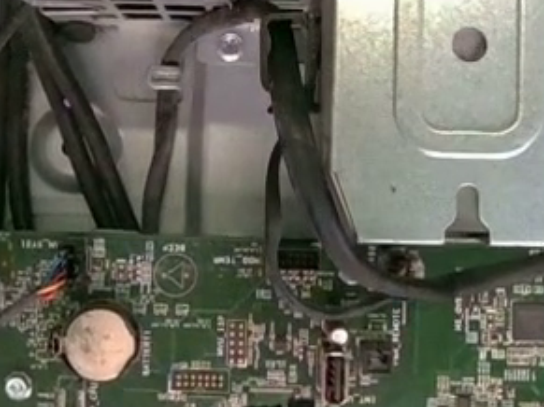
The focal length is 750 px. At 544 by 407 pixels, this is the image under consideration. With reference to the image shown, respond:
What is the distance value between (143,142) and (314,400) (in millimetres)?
91

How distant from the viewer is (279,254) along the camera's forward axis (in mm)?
210

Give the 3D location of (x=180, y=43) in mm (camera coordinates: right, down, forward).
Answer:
(-27, -47, 214)

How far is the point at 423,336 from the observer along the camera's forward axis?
21.9cm

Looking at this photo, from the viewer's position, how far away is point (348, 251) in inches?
5.97

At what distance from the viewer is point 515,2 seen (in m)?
0.132

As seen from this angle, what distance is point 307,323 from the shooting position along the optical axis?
21.7cm

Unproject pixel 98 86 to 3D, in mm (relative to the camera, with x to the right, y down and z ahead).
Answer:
(-54, -36, 227)

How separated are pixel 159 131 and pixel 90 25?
0.127 feet

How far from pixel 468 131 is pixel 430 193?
13 millimetres

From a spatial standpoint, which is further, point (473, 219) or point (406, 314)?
point (406, 314)

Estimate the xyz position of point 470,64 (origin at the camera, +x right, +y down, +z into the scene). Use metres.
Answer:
(0.035, -0.025, 0.132)

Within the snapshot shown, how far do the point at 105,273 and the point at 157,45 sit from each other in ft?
0.232

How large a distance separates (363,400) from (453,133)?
4.36 inches

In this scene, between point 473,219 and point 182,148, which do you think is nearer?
point 473,219

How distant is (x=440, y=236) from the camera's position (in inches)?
5.27

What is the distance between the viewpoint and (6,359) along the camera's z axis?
215mm

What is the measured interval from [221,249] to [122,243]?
0.028 m

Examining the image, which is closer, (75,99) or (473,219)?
(473,219)

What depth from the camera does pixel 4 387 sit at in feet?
0.705

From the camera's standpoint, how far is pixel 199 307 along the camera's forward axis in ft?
0.707
